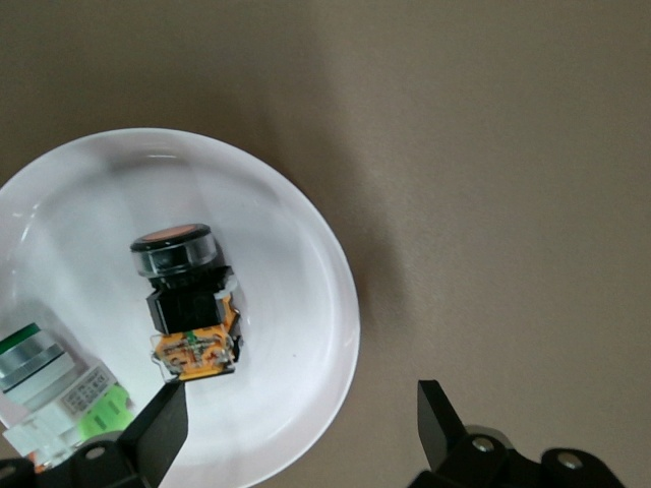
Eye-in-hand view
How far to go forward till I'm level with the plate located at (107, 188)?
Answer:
Approximately 3.3 cm.
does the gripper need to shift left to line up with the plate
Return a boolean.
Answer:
True
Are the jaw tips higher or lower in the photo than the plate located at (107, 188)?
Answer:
Lower.
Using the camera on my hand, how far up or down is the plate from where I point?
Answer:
Up: 8.4 cm.
